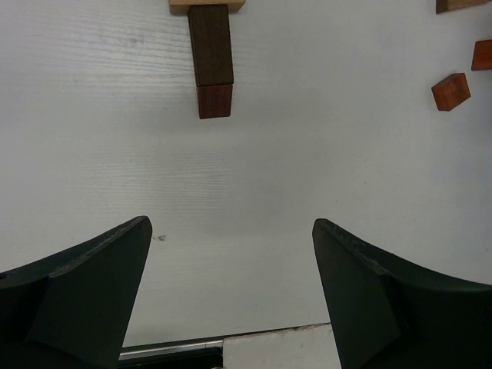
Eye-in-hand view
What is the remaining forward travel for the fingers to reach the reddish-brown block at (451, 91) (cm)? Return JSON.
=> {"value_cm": 20}
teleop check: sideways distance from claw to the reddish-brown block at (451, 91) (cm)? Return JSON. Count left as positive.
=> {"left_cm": -22}
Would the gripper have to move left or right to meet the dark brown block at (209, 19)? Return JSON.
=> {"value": "left"}
